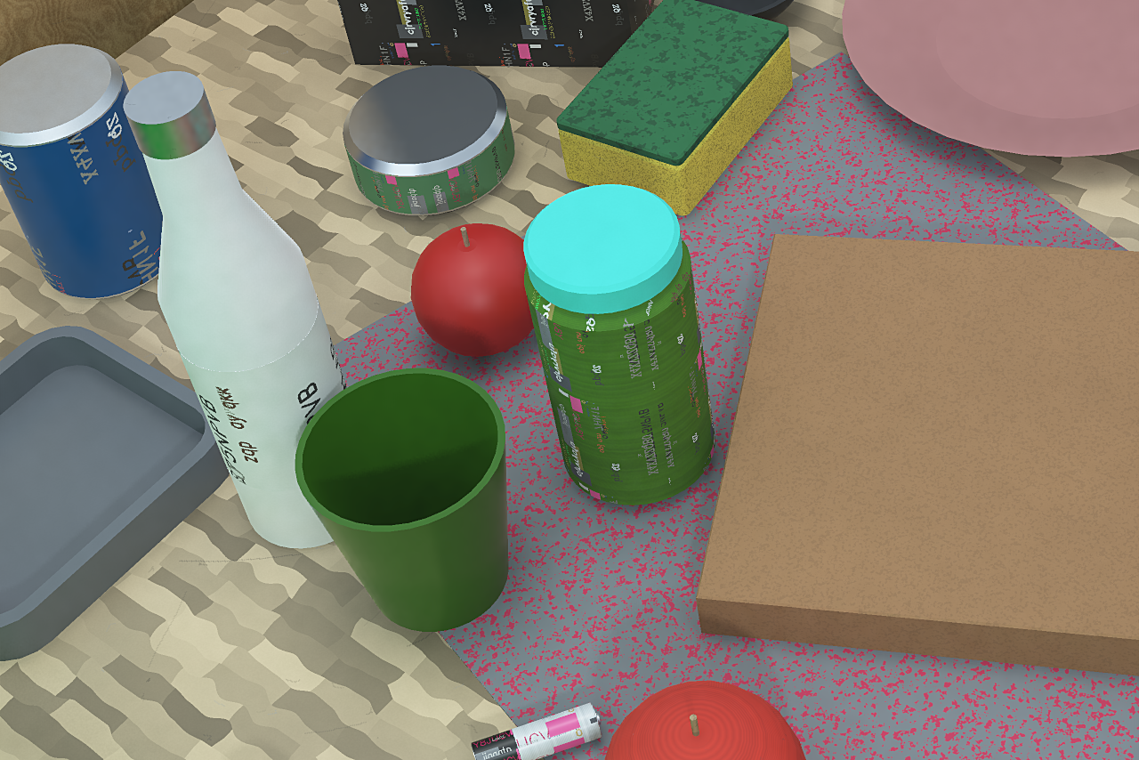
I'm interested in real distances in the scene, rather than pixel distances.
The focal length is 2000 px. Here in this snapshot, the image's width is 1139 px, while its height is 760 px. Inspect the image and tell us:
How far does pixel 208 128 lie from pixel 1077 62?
48.8 cm

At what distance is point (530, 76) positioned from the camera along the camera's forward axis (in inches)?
42.55

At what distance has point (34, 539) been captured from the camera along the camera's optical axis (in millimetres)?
902

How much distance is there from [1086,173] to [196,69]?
493 mm

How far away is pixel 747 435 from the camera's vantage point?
2.795 feet

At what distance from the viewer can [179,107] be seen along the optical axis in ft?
2.378

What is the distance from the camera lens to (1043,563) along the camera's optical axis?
0.786m

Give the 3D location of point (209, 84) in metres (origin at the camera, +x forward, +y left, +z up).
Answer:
(1.116, 0.201, 0.165)

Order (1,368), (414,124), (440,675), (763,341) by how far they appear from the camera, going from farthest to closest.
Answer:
(414,124), (1,368), (763,341), (440,675)

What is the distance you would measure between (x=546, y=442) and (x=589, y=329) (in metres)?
0.128

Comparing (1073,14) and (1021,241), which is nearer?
(1021,241)

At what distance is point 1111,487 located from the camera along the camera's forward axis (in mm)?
806

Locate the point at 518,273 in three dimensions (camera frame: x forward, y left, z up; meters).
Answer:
(0.907, 0.023, 0.048)

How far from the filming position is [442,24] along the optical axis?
1075mm

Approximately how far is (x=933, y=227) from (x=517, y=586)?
0.907ft

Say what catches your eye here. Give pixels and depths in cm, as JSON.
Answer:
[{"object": "bottle", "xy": [236, 307], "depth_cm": 77.3}, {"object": "can", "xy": [429, 141], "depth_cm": 100.1}]

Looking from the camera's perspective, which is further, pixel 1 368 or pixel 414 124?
pixel 414 124

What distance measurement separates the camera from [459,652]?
0.828 meters
